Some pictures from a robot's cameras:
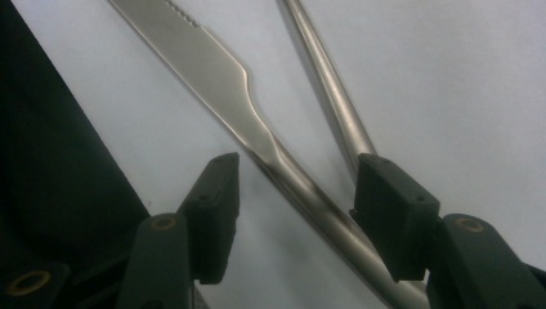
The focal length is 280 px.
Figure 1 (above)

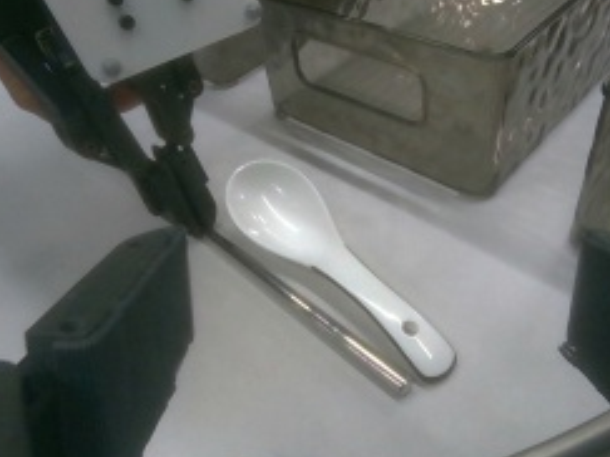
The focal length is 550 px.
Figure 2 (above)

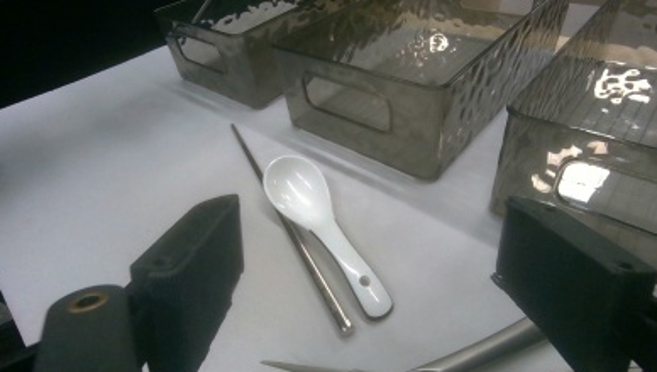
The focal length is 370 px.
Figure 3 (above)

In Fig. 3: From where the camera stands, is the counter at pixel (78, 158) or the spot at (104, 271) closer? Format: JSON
{"estimate": "spot at (104, 271)"}

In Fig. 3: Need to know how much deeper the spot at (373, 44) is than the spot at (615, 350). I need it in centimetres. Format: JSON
{"estimate_cm": 32.6}

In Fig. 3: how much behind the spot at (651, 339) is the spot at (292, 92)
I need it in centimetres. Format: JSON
{"estimate_cm": 25.1}

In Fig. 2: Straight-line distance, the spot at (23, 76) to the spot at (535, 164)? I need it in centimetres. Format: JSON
{"estimate_cm": 23.2}

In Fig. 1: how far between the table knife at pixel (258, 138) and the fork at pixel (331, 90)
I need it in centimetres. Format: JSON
{"estimate_cm": 3.6}

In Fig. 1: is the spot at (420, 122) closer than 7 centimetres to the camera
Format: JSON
{"estimate": false}

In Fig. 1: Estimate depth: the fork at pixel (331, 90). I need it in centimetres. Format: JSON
{"estimate_cm": 11.6}

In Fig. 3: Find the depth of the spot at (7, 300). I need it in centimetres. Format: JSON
{"estimate_cm": 23.6}

